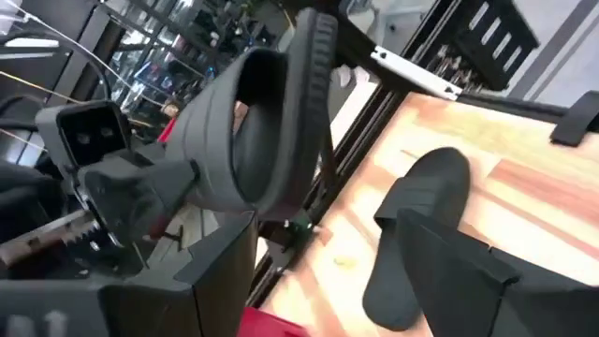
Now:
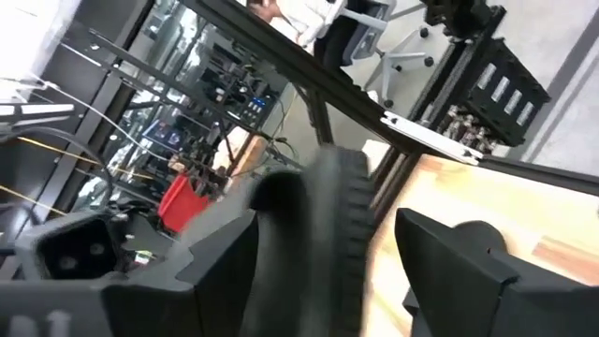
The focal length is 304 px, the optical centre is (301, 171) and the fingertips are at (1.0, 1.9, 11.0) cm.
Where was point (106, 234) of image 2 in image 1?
[115, 119]
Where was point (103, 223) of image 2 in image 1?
[112, 109]
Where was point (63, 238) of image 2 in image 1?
[79, 116]
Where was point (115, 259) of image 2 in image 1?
[122, 142]
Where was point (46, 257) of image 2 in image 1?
[65, 131]
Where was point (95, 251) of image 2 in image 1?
[106, 133]
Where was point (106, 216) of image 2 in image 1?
[114, 105]
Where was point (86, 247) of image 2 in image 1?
[98, 129]
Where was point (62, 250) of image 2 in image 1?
[78, 128]
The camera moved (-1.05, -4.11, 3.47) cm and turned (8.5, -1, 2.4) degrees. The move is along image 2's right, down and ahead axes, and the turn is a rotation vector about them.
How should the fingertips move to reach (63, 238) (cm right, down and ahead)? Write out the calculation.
Match in image 1: (79, 116)
Lens distortion: small
With the camera's turn undone = (79, 116) rotated by (-8.5, 1, -2.4) degrees = (89, 171)
Parallax in y = 171 - 238 = -67 px
Pixels from centre = 171 - 171 = 0 px
Depth = (focal length * move down - pixels from centre * move ahead) / parallax = (304 * (-4.11) - 0 * 3.47) / (-67) = (-1249.44 - 0) / (-67) = -1249.44 / (-67) = 18.6 cm
Right of the camera ≈ -14.8 cm
Down from the camera ≈ 4.2 cm
Offset = (right, down, depth) - fingertips = (-14.8, 4.2, 18.6) - (1.0, 1.9, 11.0) = (-15.8, 2.3, 7.6) cm
Between the fingers? no
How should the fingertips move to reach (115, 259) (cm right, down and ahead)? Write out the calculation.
Match in image 1: (122, 142)
Lens distortion: small
With the camera's turn undone = (122, 142) rotated by (-8.5, 1, -2.4) degrees = (129, 195)
Parallax in y = 195 - 259 = -64 px
Pixels from centre = 195 - 171 = 24 px
Depth = (focal length * move down - pixels from centre * move ahead) / parallax = (304 * (-4.11) - 24 * 3.47) / (-64) = (-1249.44 - 83.28) / (-64) = -1332.72 / (-64) = 20.8 cm
Right of the camera ≈ -12.9 cm
Down from the camera ≈ 6.1 cm
Offset = (right, down, depth) - fingertips = (-12.9, 6.1, 20.8) - (1.0, 1.9, 11.0) = (-13.9, 4.2, 9.8) cm
Between the fingers? no
